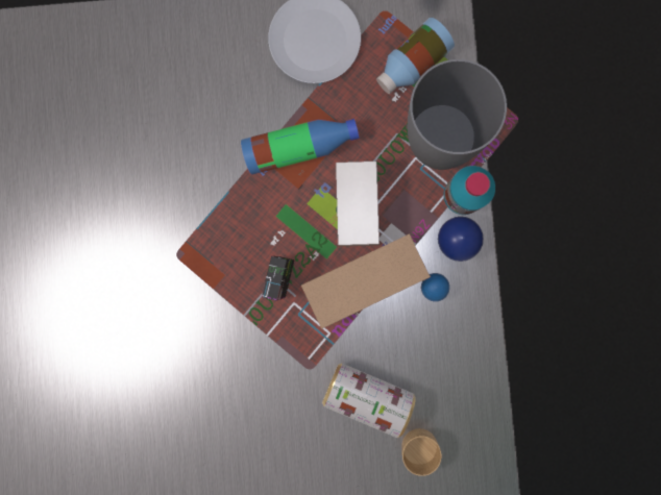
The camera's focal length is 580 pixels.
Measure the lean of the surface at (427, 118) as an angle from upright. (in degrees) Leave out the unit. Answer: 90
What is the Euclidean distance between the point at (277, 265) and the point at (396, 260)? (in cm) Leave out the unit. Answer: 16.6
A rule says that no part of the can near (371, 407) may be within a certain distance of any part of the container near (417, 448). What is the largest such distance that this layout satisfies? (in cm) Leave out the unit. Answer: 1.2
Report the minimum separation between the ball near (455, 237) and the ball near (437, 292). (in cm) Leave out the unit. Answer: 2.6
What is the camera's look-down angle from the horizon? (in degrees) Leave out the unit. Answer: 85
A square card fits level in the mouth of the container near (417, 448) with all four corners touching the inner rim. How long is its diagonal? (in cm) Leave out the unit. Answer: 5.3
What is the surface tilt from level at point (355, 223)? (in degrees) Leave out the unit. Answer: 0
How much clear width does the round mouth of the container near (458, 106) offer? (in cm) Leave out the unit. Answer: 11.5
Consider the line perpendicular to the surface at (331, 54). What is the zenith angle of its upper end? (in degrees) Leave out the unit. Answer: 0
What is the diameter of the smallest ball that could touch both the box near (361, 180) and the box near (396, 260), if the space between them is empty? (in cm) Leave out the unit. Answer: 0.6
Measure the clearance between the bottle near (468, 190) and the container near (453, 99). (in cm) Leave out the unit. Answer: 0.7
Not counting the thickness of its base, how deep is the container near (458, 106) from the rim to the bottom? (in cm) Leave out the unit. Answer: 17.1
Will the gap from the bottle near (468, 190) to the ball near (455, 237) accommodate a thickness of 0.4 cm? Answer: yes
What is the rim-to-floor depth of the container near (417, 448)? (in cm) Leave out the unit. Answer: 4.1
